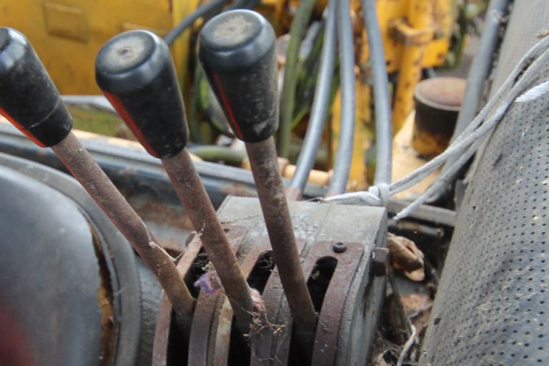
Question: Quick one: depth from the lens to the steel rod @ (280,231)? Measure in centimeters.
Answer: About 49 cm.

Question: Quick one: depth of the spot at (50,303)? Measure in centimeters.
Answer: About 71 cm.

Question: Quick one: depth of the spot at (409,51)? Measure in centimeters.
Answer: About 120 cm.

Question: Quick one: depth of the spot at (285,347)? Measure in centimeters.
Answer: About 54 cm.

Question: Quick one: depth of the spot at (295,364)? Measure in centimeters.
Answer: About 56 cm.

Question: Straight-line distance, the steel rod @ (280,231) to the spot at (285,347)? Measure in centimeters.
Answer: About 9 cm.

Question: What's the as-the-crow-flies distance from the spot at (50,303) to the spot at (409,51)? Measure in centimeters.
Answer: About 71 cm.

